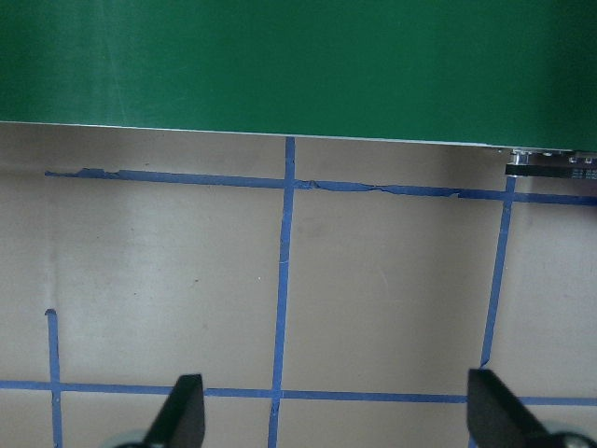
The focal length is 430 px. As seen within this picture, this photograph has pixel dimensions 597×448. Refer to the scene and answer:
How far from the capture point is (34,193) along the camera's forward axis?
44.1cm

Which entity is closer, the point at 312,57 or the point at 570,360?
the point at 312,57

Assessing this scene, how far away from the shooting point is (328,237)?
0.463 meters

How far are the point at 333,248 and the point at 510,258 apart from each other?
19.7 cm

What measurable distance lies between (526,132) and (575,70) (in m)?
0.068

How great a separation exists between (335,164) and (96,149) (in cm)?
24.4

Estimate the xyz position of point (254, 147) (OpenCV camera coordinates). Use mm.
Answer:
(-51, -75, 444)

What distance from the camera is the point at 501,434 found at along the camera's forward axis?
0.394 ft

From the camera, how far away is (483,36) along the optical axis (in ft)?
1.215

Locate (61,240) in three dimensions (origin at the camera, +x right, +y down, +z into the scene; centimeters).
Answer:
(-25.4, 2.0, 45.0)

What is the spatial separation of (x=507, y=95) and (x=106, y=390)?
510mm

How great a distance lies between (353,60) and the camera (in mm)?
369

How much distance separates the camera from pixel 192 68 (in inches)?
14.32

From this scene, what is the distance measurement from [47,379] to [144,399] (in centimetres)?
10.8

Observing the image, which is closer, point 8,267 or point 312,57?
point 312,57

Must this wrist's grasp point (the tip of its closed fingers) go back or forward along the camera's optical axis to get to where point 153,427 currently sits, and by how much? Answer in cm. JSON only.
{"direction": "back", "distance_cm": 4.8}

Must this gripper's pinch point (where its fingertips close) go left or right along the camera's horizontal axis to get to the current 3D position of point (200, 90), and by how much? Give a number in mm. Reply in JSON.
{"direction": "left", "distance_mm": 99}

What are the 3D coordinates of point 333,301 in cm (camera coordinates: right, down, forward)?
(3.2, 8.9, 47.5)

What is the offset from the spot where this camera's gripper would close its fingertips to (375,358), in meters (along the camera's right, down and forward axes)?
(0.070, 0.096, 0.329)

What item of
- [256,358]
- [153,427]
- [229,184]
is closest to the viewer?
[153,427]

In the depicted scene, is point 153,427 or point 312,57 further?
point 312,57

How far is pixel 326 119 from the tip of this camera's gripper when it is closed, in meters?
0.259

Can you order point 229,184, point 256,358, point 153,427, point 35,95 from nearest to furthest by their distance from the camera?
1. point 153,427
2. point 35,95
3. point 229,184
4. point 256,358

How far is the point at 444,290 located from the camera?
0.479 m

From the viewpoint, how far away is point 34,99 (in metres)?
0.362

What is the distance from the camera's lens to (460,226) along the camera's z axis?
468 mm

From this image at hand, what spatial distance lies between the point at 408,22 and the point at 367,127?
0.308 feet
